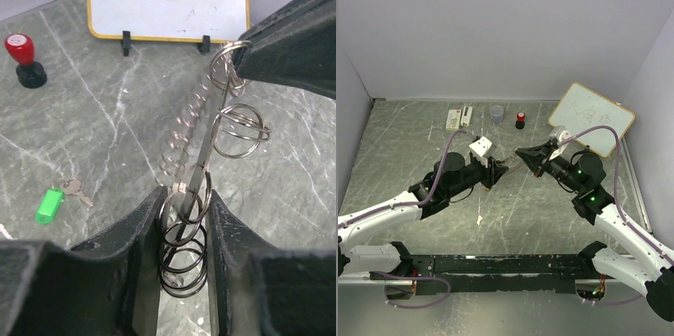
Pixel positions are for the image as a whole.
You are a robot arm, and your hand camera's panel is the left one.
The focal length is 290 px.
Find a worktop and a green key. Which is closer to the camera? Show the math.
Worktop: at (318, 173), depth ≈ 46.8 cm
Green key: at (50, 204), depth ≈ 36.3 cm
Depths: 36.3 < 46.8
Closer to the camera: green key
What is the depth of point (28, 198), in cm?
36.6
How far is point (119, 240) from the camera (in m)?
0.082
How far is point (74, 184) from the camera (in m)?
0.386
